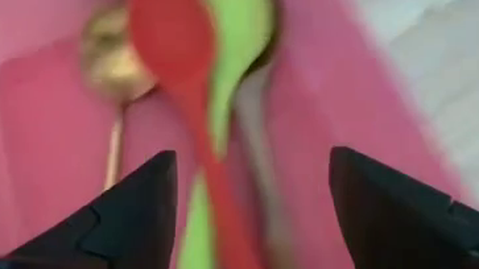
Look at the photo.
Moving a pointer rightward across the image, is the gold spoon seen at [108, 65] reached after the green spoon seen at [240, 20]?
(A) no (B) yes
A
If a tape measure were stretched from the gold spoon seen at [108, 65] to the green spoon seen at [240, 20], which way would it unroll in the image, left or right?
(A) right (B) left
A
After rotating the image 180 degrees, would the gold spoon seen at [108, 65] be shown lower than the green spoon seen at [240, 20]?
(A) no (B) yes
A
